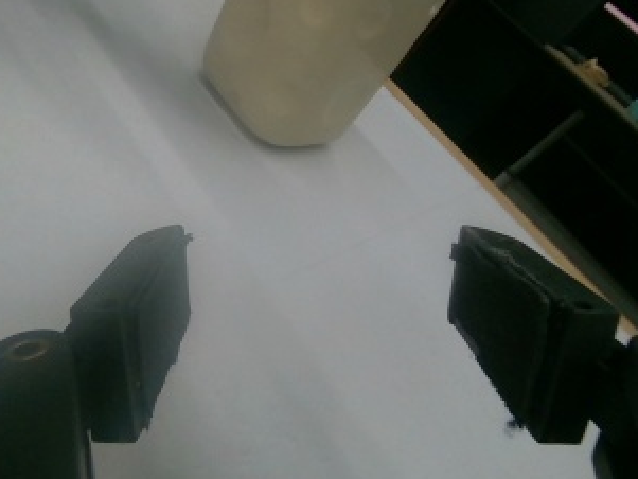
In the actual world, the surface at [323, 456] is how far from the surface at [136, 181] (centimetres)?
12.9 centimetres
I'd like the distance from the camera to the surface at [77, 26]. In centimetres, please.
23.2 centimetres
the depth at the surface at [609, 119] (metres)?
0.972 metres
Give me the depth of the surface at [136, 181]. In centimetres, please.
18.7 centimetres
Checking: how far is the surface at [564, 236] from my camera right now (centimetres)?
157.1 centimetres
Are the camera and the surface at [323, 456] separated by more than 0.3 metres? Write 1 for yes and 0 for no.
0
